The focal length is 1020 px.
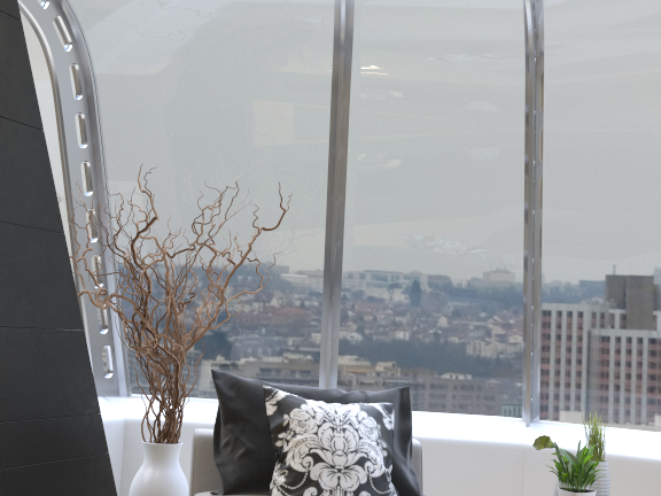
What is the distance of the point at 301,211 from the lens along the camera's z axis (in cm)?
637

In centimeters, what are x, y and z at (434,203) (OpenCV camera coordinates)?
(64, -27, 632)

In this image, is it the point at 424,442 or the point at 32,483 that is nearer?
the point at 32,483

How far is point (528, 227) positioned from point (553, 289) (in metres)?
0.52

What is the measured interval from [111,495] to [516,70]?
3346 millimetres

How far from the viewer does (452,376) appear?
6.54m

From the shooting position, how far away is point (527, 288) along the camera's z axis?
6.10m

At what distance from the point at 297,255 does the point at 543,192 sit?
5.11 ft

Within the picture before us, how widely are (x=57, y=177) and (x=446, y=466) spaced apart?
288 centimetres

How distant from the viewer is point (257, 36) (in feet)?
19.9

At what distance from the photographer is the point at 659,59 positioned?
569cm

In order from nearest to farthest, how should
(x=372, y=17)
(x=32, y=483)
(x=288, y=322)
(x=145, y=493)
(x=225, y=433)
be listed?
(x=32, y=483)
(x=225, y=433)
(x=145, y=493)
(x=372, y=17)
(x=288, y=322)

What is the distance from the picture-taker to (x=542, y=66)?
19.8 ft

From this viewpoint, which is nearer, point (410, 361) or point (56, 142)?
point (56, 142)

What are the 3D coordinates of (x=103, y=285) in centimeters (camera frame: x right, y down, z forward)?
(-145, 24, 647)

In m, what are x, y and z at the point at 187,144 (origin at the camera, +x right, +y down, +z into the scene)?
(-0.89, -0.65, 6.32)

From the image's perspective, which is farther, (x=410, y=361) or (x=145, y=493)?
(x=410, y=361)

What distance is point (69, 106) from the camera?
610cm

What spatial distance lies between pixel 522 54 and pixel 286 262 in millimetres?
1915

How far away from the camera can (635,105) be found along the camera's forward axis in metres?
5.83

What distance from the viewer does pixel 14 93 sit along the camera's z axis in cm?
426

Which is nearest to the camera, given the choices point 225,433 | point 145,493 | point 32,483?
point 32,483

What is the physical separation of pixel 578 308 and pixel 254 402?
7.74ft
